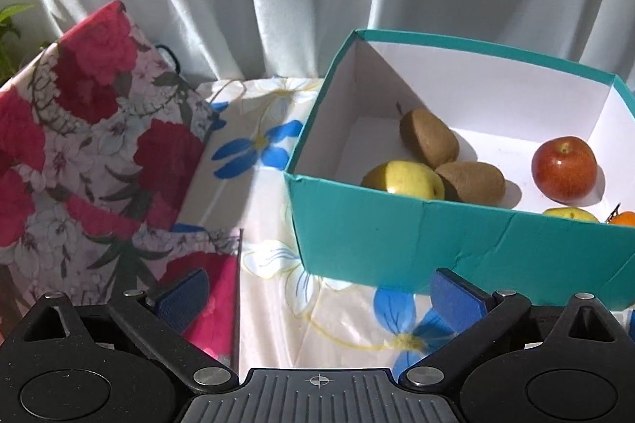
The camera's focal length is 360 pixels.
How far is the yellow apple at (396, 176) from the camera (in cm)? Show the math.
Actual size ≈ 5.9 cm
Opposite edges: (369, 171), (443, 185)
Size in the image = sqrt((443 - 369)^2 + (185 - 171)^2) = 75 px
Depth = focal length * actual size / size in the image = 360 * 5.9 / 75 = 28.3 cm
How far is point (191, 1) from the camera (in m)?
0.379
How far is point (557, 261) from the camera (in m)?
0.186
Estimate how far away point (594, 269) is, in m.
0.182
